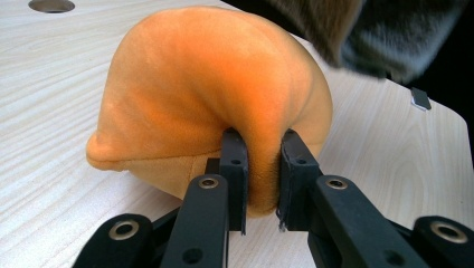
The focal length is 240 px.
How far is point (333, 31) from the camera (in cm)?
14.3
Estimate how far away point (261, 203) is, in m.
0.092
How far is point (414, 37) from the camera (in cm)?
12.9
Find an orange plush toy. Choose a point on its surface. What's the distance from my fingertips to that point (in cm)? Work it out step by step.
Where the fingertips would meet: pixel (257, 150), depth ≈ 11.4 cm
Orange plush toy: pixel (212, 73), depth ≈ 8.5 cm
Ahead = object depth - fingertip depth = 8.5 - 11.4 = -2.9 cm
Right of the fingertips ≈ -1.8 cm
Down from the fingertips ≈ -2.9 cm
Total distance = sqrt(ahead^2 + right^2 + down^2) = sqrt((-2.9)^2 + (-1.8)^2 + (-2.9)^2) = 4.5 cm
